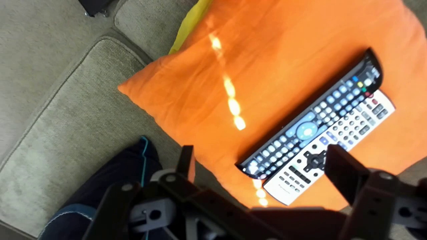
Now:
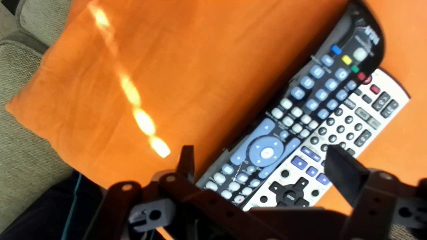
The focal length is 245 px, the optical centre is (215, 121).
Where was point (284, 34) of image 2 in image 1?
[326, 65]
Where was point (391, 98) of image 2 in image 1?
[384, 108]
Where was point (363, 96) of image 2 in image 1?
[367, 105]
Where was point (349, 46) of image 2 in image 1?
[361, 77]
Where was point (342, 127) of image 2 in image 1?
[352, 122]
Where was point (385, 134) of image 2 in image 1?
[378, 129]
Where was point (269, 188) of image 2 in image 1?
[303, 154]
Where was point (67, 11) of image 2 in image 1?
[154, 19]
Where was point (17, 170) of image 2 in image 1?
[99, 134]
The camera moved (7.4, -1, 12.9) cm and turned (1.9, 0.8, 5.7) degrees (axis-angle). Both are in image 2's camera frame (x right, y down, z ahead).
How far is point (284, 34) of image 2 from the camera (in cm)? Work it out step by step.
Same point in image 1: (326, 65)
Lens distortion: small
Corrected for the turn = (326, 65) rotated by (-1.9, -0.8, -5.7) degrees = (315, 63)
Shift in x = 315 - 284 = 31 px
Pixels from centre = 315 - 215 = 100 px
Depth = (focal length * move right - pixels from centre * move ahead) / shift = (245 * 7.4 - 100 * 12.9) / 31 = (1813 - 1290) / 31 = 523 / 31 = 16.9 cm
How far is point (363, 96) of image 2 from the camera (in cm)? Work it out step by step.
Same point in image 1: (367, 105)
Lens distortion: small
Corrected for the turn = (367, 105) rotated by (-1.9, -0.8, -5.7) degrees = (360, 99)
Shift in x = 360 - 363 = -3 px, too small to triangulate
Depth by eye ~ 18.1 cm
